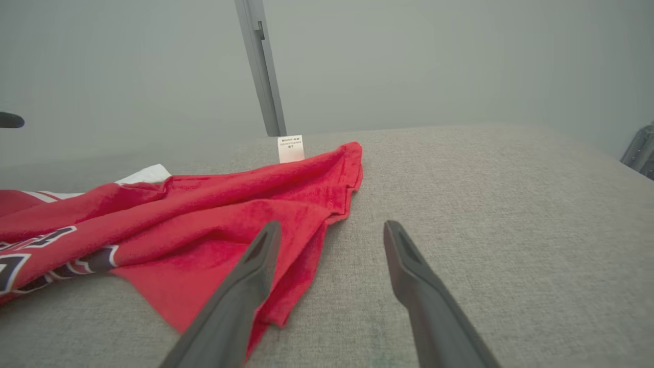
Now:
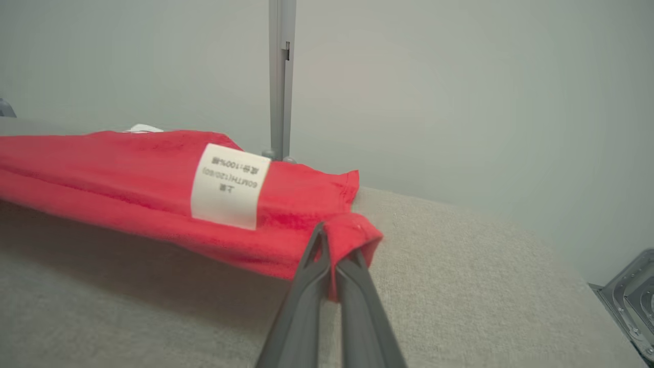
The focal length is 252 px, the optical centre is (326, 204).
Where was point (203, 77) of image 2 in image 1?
[184, 81]
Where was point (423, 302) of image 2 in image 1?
[475, 184]
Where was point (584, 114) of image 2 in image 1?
[552, 16]
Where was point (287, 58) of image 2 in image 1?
[262, 38]
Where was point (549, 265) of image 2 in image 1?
[565, 141]
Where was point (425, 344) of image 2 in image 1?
[492, 208]
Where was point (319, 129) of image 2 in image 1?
[309, 100]
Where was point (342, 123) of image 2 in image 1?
[330, 88]
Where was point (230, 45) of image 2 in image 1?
[203, 40]
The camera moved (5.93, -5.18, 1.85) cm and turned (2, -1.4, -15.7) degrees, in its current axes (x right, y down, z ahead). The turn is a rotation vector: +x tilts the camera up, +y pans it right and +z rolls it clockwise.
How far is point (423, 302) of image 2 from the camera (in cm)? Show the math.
Same point in image 1: (475, 184)
Lens distortion: small
Corrected for the turn = (475, 184) rotated by (-2, 1.4, 15.7) degrees = (482, 235)
Shift in y = 235 - 302 = -67 px
Pixels from centre = 235 - 204 = 31 px
Depth = (focal length * move down - pixels from centre * move ahead) / shift = (252 * (-5.18) - 31 * 1.85) / (-67) = (-1305.36 - 57.35) / (-67) = -1362.71 / (-67) = 20.3 cm
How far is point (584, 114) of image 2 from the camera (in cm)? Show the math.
Same point in image 1: (552, 16)
Lens distortion: too large to triangulate
Depth ≈ 45.7 cm
